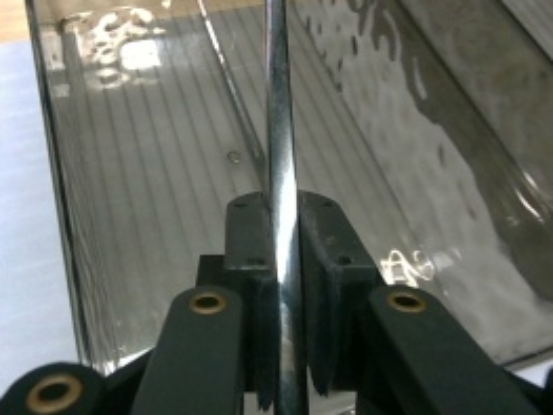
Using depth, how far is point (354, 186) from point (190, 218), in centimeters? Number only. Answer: 8.6
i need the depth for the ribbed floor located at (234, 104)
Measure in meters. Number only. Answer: 0.253
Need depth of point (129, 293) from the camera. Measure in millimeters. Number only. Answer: 195
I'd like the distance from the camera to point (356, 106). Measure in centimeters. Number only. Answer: 25.6
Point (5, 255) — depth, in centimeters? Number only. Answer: 19.7
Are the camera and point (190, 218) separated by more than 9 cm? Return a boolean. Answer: true
